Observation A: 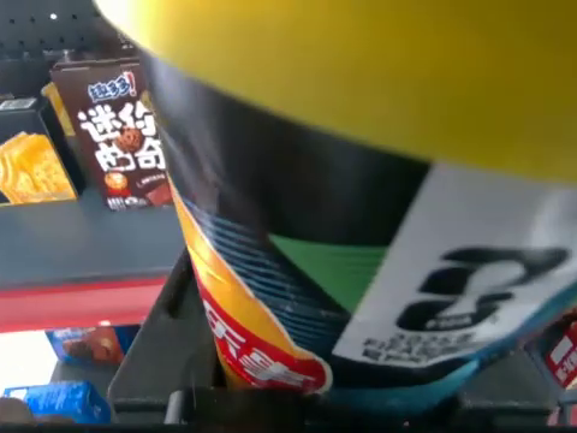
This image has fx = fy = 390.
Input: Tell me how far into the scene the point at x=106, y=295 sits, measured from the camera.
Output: It's roughly 13.0 inches from the lens.
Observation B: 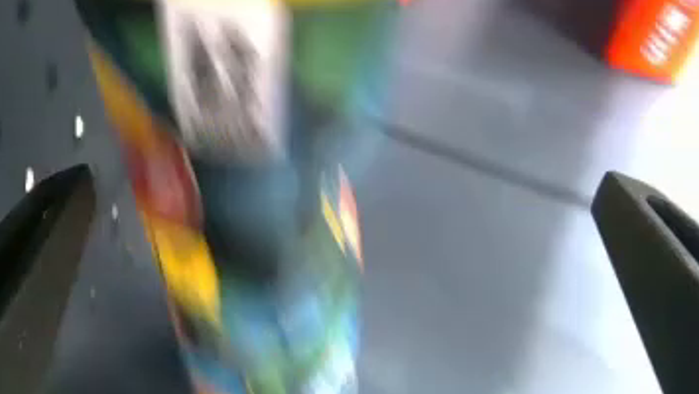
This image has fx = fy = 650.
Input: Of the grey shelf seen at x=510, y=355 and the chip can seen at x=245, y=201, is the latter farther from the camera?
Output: No.
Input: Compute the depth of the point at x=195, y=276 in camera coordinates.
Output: About 5.8 inches from the camera.
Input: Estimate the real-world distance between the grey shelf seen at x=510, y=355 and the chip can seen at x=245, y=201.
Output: roughly 6.7 inches
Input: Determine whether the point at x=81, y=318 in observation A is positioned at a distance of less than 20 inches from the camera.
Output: Yes.
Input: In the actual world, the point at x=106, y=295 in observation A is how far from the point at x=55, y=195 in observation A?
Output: Approximately 5.8 inches.
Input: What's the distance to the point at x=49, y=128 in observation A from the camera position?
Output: 14.3 inches or so.
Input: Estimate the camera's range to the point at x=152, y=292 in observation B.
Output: 10.1 inches or so.
